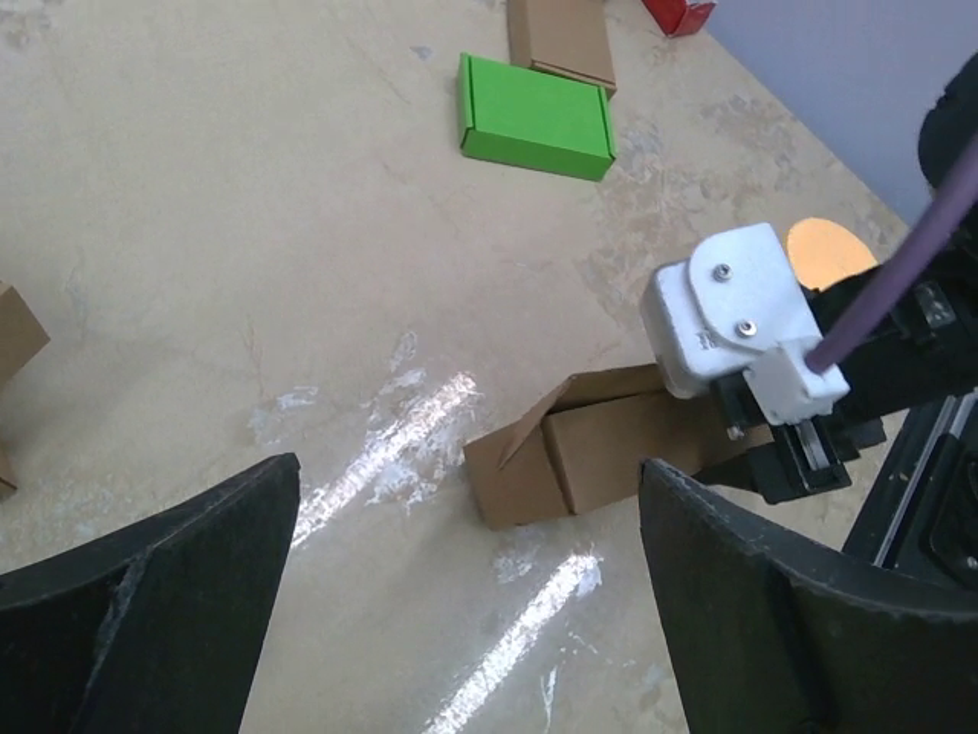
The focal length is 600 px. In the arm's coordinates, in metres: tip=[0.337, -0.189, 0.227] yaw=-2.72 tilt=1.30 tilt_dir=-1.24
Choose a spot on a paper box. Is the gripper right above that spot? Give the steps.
Paper box: at (569, 459)
Going straight down, the gripper lands at: (370, 572)
Offset right in the image ≈ 0.074 m
Offset up in the image ≈ 0.039 m
Image right, in the arm's axes = (cos(yaw), sin(yaw)) = (cos(-2.72), sin(-2.72)) = (-0.912, -0.409)
Image up, in the arm's axes = (-sin(yaw), cos(yaw)) = (0.409, -0.912)
Move = offset right × image right + offset up × image up = 0.074 × (-0.912, -0.409) + 0.039 × (0.409, -0.912) = (-0.052, -0.066) m
Goal = tip + move = (0.337, -0.189) + (-0.052, -0.066) = (0.285, -0.255) m
Length of the move = √((-0.052)² + (-0.066)²) = 0.084 m
Lined up (within 0.02 m)? 0.084 ≥ 0.02, so no
